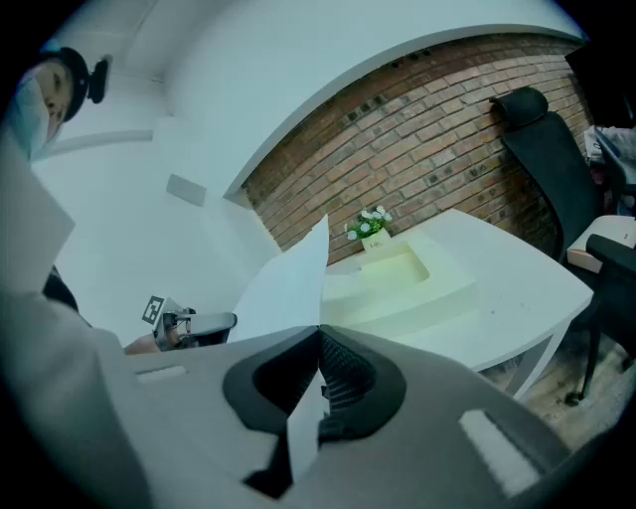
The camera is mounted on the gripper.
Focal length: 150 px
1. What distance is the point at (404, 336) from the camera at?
Somewhere near 8.6 in.
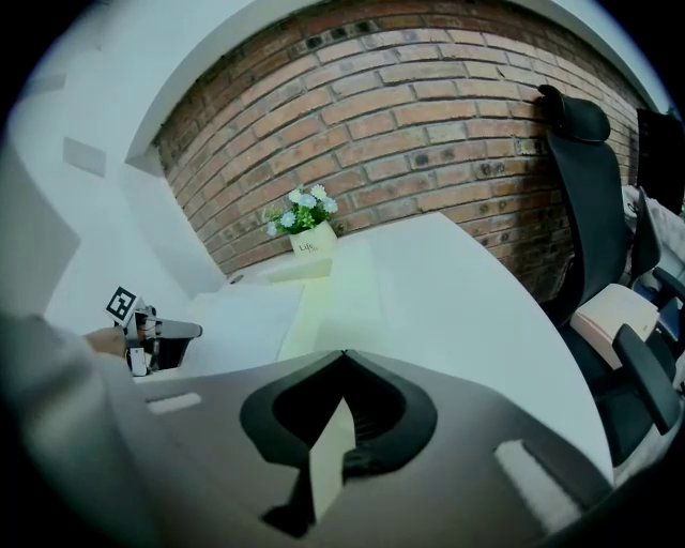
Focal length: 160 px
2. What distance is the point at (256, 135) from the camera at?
Somewhere near 13.4 in.
